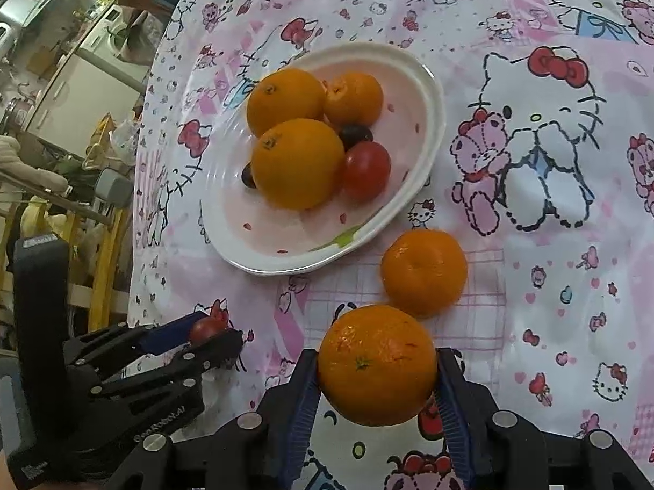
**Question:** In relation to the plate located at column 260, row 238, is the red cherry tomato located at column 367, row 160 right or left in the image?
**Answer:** right

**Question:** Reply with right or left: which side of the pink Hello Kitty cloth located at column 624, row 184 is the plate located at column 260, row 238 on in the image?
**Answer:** left

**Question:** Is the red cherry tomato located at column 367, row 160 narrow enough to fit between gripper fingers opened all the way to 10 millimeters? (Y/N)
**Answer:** N.

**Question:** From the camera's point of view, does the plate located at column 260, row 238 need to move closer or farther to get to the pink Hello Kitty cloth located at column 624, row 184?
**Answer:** closer

